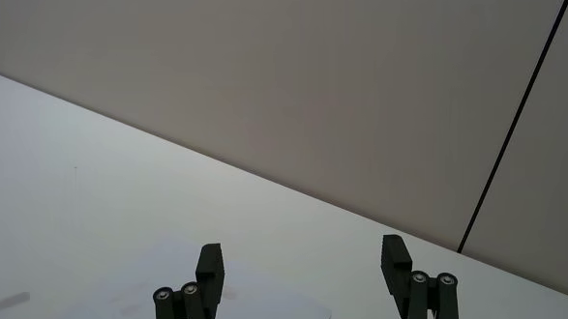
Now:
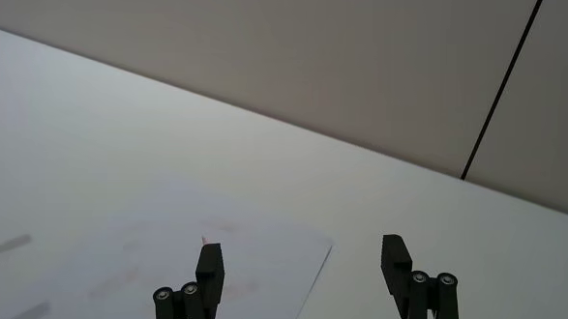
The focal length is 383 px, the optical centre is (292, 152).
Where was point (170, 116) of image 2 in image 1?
[176, 175]
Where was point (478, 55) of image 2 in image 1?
[473, 135]
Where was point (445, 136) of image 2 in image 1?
[443, 209]
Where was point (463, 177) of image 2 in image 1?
[459, 250]
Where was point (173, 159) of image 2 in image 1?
[177, 220]
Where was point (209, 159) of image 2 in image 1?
[212, 221]
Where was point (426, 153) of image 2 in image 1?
[424, 224]
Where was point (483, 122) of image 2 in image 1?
[479, 197]
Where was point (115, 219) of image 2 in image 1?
[115, 280]
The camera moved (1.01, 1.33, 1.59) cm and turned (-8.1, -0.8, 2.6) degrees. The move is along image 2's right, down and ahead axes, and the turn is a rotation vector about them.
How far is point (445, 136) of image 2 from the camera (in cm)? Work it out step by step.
In image 1: (443, 209)
Lens distortion: small
Without the rotation = (443, 209) rotated by (8.1, 0.8, -2.6) degrees = (449, 148)
Parallax in y = 148 − 136 = 12 px
Pixels from centre = 148 − 152 = -4 px
Depth = (focal length × move down − pixels from centre × move ahead) ÷ parallax = (383 × 1.33 − (-4) × 1.59) ÷ 12 = (509.39 − (-6.36)) ÷ 12 = 515.75 ÷ 12 = 43.0 cm
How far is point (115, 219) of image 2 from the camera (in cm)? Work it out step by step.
In image 1: (115, 280)
Lens distortion: small
Without the rotation = (115, 280) rotated by (8.1, 0.8, -2.6) degrees = (132, 229)
Parallax in x = 132 − 115 = 17 px
Pixels from centre = 132 − 292 = -160 px
Depth = (focal length × move right − pixels from centre × move ahead) ÷ parallax = (383 × 1.01 − (-160) × 1.59) ÷ 17 = (386.83 − (-254.4)) ÷ 17 = 641.23 ÷ 17 = 37.7 cm
